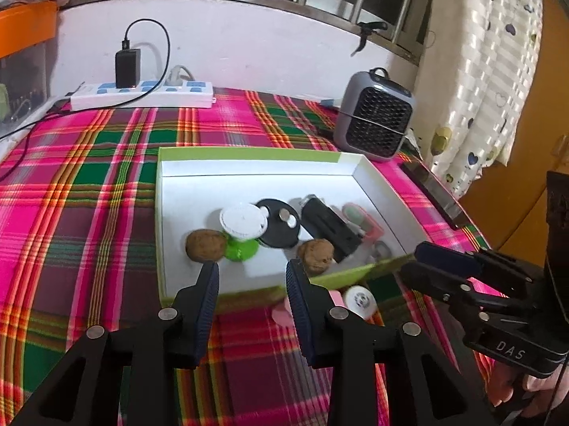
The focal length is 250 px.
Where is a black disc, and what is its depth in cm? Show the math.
Position in the image: (279, 228)
Opposite edges: (275, 199), (281, 248)
Apparent size = √((281 - 275)² + (248 - 199)²) = 49 px
Real size ≈ 4.2 cm
Distance from the camera = focal length × real size / apparent size = 250 × 4.2 / 49 = 21.4 cm
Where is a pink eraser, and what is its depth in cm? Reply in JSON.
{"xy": [283, 312], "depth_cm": 15.4}
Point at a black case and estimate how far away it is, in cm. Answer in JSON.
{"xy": [331, 226], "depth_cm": 20.3}
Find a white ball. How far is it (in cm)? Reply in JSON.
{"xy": [359, 300], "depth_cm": 15.6}
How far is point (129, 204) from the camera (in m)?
0.203
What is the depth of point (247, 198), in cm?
23.7
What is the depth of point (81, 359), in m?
0.050
